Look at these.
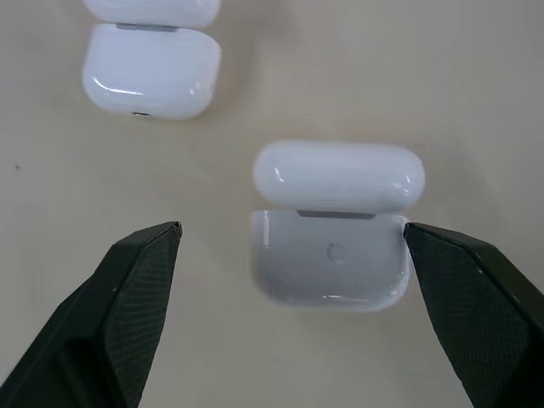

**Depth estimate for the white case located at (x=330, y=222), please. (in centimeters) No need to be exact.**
About 9 cm.

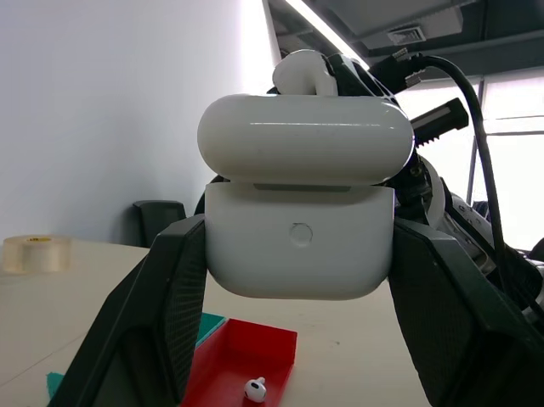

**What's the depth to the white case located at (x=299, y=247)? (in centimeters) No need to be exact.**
Its depth is about 9 cm.

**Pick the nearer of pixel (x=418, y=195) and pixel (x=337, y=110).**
That's pixel (x=337, y=110).

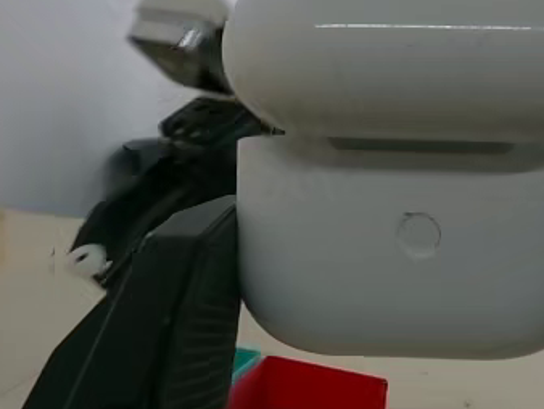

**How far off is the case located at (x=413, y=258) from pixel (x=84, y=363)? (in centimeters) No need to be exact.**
Looks like 4 cm.

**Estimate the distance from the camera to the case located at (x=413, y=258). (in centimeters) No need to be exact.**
Looks like 9 cm.

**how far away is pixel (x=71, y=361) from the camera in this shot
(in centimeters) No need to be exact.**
About 7 cm.

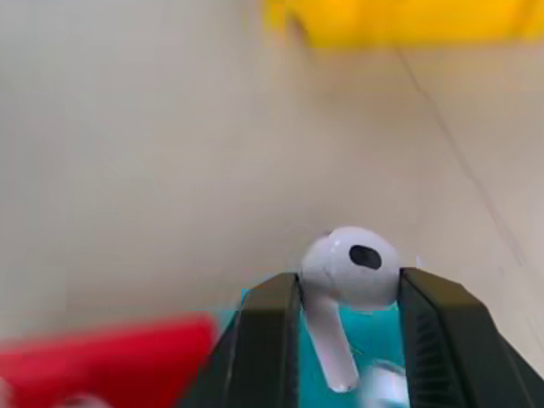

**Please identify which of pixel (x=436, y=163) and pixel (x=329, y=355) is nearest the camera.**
Pixel (x=329, y=355) is closer to the camera.

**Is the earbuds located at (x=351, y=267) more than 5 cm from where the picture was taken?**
yes

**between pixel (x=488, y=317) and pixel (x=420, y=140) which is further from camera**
Pixel (x=420, y=140).

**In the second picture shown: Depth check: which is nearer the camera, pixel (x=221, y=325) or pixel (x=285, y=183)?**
Pixel (x=285, y=183) is the nearer one.

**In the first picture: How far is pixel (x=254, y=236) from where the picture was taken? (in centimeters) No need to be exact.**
It's about 10 cm away.

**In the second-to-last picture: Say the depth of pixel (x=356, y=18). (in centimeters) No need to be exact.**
Its depth is about 7 cm.

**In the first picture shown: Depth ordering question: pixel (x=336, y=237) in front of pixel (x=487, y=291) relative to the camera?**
no

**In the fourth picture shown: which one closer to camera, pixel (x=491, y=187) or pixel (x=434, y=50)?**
It looks like pixel (x=491, y=187) is nearer.

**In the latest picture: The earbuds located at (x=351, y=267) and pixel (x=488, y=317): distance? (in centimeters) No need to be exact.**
Close to 3 cm.

